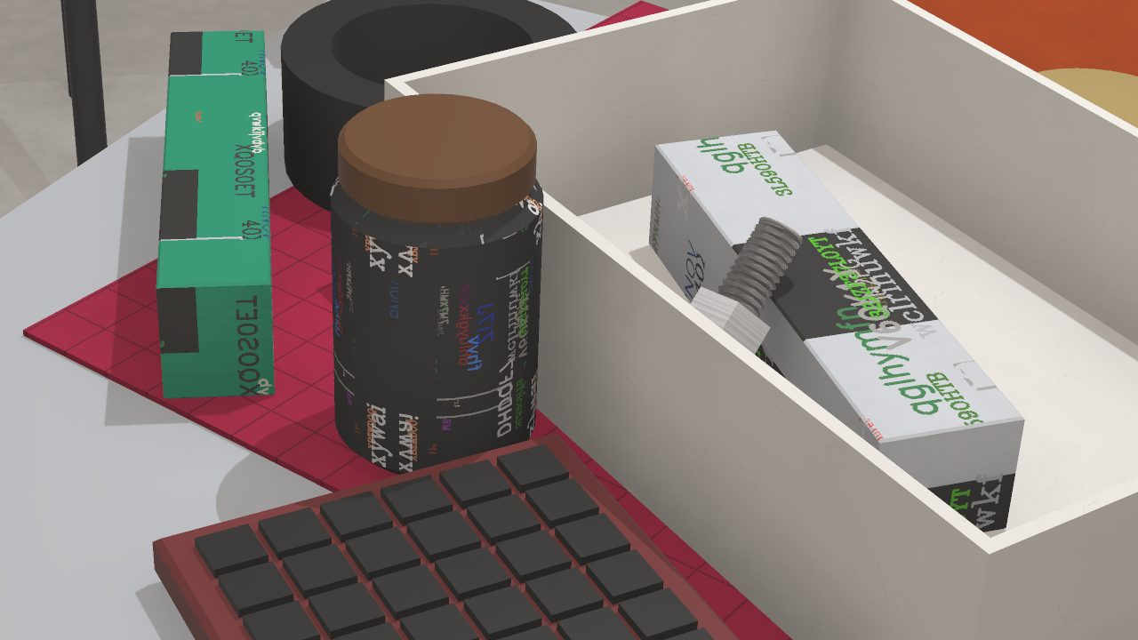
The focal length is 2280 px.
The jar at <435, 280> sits 65.5 centimetres from the camera.
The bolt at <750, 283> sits 70.8 centimetres from the camera.
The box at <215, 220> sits 74.5 centimetres from the camera.
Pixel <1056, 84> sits 78.1 centimetres from the camera.
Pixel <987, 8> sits 206.9 centimetres from the camera.
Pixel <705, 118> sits 85.0 centimetres from the camera.
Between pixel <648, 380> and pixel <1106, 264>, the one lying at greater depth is pixel <1106, 264>.
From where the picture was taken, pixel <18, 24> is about 258.3 centimetres away.
